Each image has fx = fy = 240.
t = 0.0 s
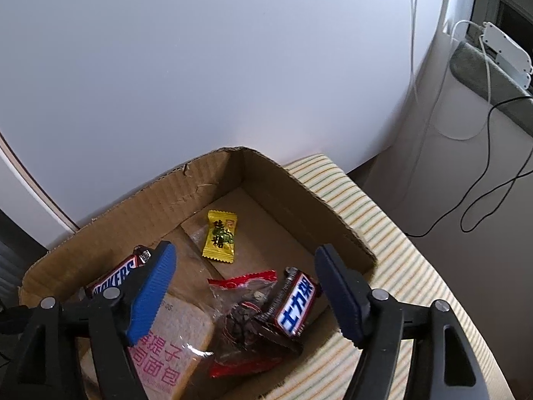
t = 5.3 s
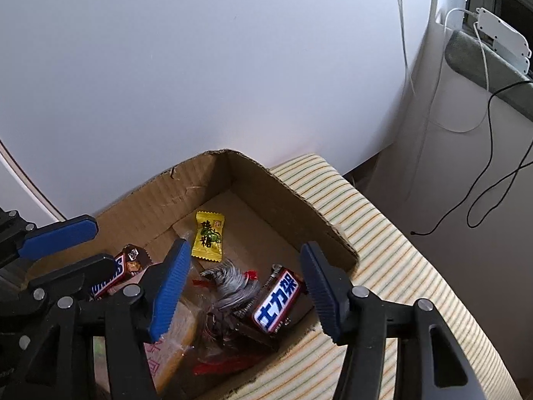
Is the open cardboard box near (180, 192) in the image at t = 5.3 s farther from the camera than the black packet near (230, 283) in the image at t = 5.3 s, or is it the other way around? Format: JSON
{"value": "open cardboard box"}
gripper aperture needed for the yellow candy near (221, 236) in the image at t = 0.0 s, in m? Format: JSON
{"value_m": 0.025}
